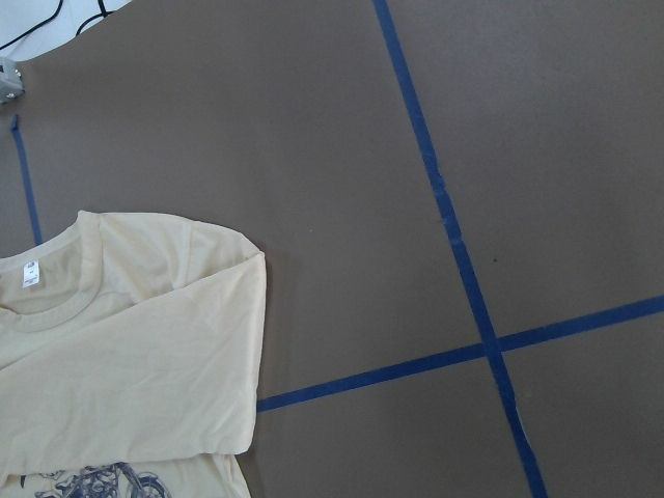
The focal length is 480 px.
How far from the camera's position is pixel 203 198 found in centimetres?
42.9

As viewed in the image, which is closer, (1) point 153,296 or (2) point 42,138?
(1) point 153,296

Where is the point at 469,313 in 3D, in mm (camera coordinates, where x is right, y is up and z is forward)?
(97, -47, 342)

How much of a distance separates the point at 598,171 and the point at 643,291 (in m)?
0.082

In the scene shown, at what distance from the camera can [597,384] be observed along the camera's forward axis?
312mm

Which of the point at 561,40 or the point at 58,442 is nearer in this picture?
the point at 561,40

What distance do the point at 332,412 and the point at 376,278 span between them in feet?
0.362

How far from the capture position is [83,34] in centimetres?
49.0

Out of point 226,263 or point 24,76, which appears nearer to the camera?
point 226,263

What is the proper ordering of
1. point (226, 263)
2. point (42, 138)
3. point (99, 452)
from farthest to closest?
point (42, 138) → point (99, 452) → point (226, 263)

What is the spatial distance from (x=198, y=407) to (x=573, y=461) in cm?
28.4

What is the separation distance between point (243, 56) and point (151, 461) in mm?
370

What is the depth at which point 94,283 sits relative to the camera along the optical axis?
45.8cm

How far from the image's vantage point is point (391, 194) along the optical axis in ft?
1.204

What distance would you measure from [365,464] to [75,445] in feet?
0.937

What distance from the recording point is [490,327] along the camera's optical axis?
1.104 feet

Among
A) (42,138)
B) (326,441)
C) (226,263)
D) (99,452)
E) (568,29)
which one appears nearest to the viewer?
(568,29)

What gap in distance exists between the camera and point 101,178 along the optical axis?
47.1cm

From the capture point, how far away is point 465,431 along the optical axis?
1.111ft

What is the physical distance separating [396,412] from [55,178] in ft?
1.340

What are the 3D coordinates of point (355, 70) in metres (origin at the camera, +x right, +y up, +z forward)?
(0.018, 0.142, 0.383)

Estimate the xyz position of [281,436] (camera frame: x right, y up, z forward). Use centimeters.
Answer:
(-4.2, -15.3, 39.0)

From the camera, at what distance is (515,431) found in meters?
0.327
